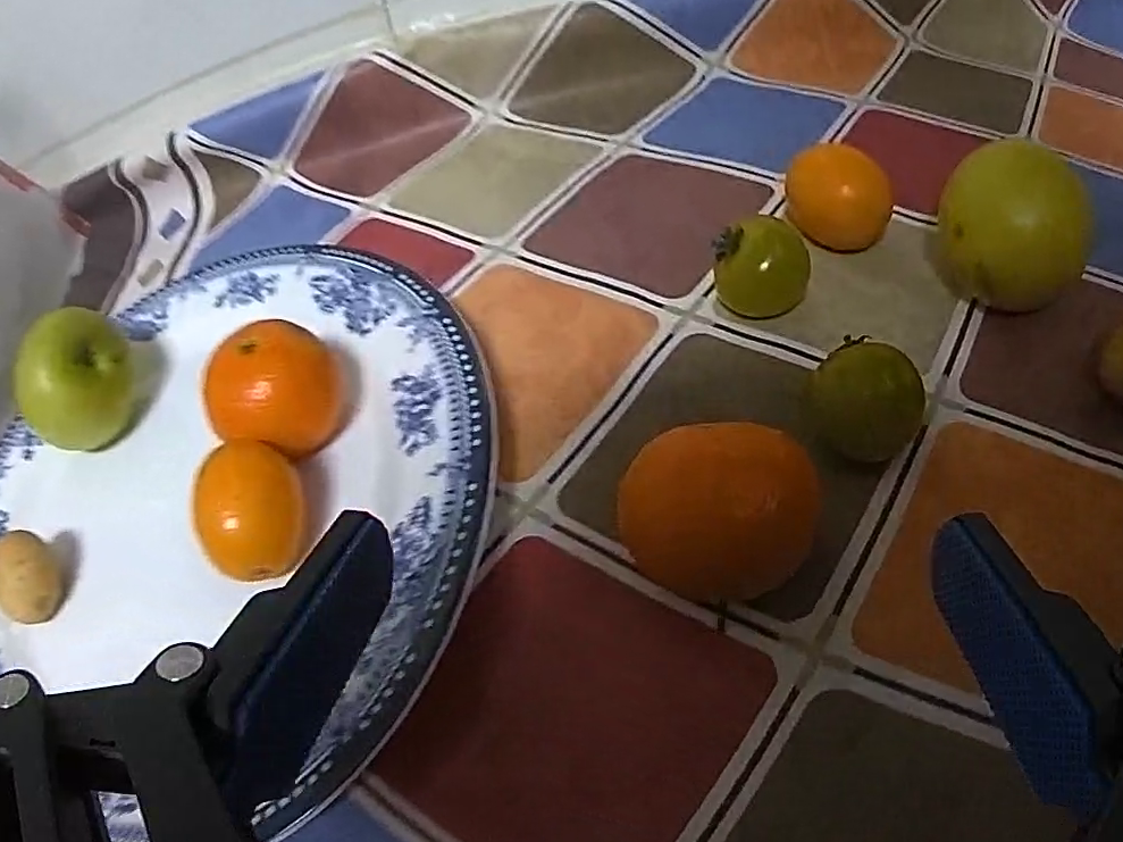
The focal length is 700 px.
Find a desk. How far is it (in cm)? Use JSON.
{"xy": [578, 792], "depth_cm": 11.5}
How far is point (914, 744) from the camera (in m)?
0.115
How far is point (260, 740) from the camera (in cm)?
6.1
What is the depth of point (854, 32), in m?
0.326
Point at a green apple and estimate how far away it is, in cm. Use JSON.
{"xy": [73, 380], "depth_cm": 16.6}
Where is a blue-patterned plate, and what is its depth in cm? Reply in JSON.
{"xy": [442, 372], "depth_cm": 18.5}
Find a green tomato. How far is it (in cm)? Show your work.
Location: (864, 402)
Edge pixels: (823, 445), (909, 358)
Size in pixels = √((909 - 823)² + (445 - 358)²) = 122 px
True size ≈ 2.9 cm
Distance from the camera = focal length × true size / size in pixels = 700 × 2.9 / 122 = 16.6 cm
